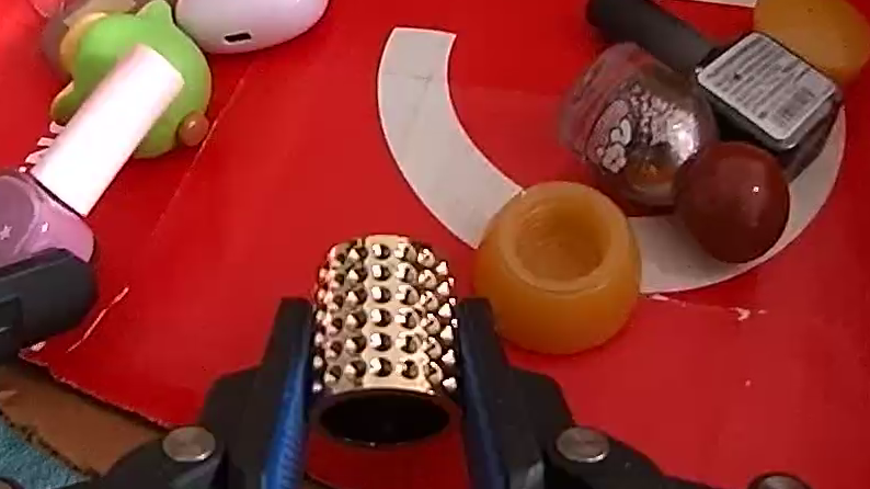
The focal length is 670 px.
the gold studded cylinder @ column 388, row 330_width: 2.2 cm
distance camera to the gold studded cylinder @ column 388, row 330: 10.3 cm
